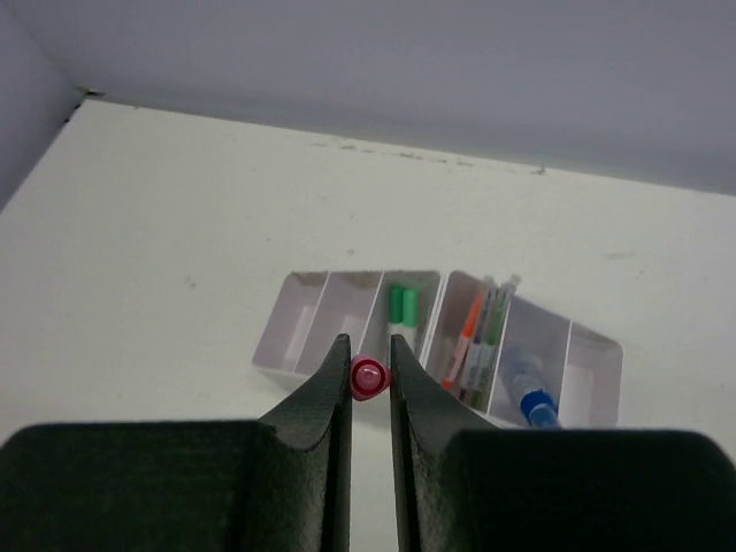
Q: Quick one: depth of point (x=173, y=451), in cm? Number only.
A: 3.3
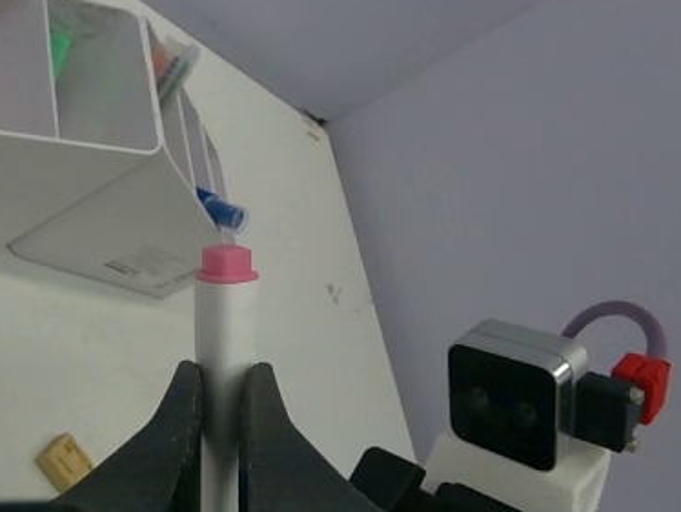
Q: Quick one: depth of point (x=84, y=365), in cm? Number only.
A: 42.7
